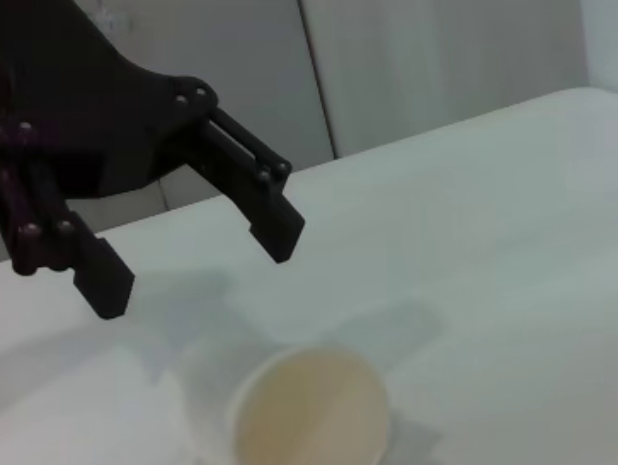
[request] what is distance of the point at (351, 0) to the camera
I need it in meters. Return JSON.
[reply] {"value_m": 1.620}
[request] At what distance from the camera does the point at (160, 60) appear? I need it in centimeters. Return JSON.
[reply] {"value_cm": 182.9}
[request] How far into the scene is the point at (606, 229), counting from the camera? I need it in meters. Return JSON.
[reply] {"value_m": 0.623}
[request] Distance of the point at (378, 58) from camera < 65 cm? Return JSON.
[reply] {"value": false}
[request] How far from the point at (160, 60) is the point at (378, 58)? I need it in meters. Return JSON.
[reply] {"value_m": 0.426}
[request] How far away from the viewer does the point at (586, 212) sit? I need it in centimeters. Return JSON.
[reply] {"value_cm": 65.3}
